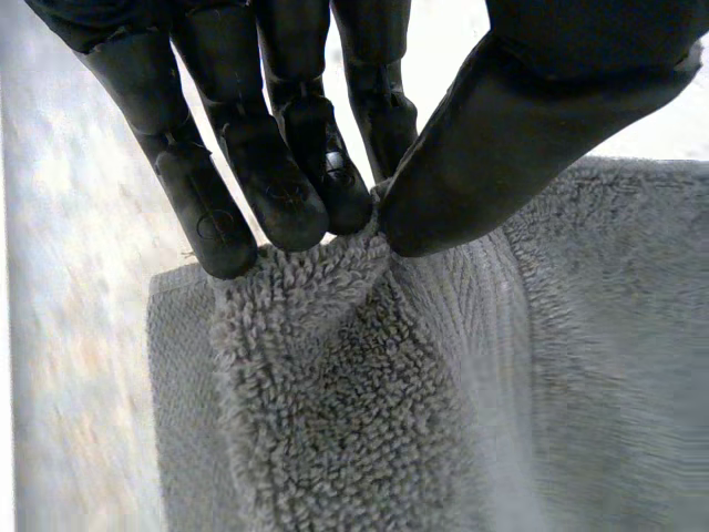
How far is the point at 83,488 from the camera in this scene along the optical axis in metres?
0.422

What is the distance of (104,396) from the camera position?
46.3cm

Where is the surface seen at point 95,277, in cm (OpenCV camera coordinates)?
(-31.4, 1.0, 52.2)

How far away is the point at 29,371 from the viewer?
0.468 metres

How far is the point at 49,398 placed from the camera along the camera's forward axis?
0.457 meters

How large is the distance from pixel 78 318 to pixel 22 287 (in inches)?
3.17

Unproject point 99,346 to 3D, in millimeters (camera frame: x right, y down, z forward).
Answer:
(-289, 87, 487)

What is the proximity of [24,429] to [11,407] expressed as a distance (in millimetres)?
30

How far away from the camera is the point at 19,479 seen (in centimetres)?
42.1

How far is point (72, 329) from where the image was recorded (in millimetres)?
493

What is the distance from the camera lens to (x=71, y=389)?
463 mm

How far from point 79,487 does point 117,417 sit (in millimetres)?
69

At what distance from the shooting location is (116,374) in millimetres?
474

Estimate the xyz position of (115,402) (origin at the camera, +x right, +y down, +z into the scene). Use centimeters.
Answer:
(-25.6, 14.2, 46.1)

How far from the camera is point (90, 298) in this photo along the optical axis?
1.675 ft
